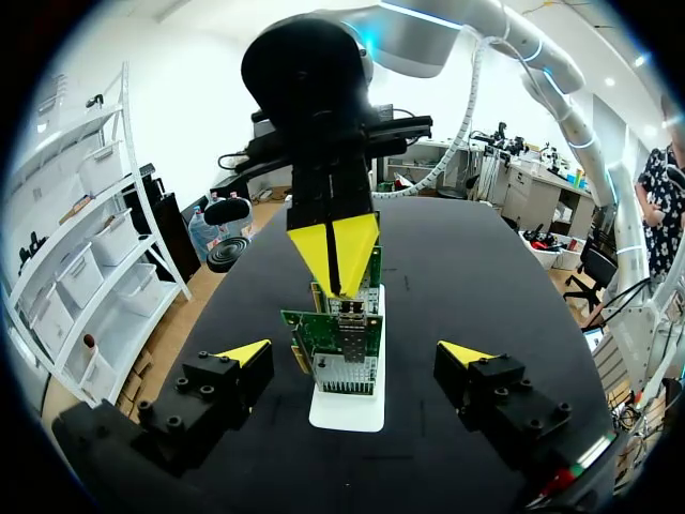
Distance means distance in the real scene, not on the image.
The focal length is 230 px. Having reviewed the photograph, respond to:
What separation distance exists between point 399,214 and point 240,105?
3.010 meters

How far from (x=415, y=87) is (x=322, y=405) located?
122.72 inches

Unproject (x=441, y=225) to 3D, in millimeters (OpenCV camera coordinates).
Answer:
(225, -93, 538)

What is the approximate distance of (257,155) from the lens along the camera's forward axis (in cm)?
13.5

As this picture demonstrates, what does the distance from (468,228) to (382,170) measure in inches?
79.15

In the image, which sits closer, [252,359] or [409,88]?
[252,359]

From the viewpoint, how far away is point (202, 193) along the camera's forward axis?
78.05 inches

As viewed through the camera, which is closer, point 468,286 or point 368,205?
point 368,205

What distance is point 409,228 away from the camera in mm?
528

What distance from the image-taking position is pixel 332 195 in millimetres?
124

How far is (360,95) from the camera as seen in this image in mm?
115

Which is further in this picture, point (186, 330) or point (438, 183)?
point (438, 183)

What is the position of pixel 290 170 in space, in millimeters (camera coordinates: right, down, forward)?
(-902, -1316, 2982)

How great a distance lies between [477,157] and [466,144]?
216mm

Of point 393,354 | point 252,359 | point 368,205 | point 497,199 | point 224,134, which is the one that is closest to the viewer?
point 252,359

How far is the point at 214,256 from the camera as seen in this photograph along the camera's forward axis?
1.141 meters

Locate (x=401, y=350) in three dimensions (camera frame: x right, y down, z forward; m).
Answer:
(0.064, 0.115, 0.273)

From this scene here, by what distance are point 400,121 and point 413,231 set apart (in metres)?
0.409

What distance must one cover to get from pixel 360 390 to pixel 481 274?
324mm

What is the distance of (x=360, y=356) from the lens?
0.482 feet

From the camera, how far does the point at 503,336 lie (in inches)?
10.58

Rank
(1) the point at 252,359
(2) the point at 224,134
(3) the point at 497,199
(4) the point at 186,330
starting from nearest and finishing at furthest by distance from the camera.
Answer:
(1) the point at 252,359, (4) the point at 186,330, (3) the point at 497,199, (2) the point at 224,134

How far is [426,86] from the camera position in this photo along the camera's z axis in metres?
2.070
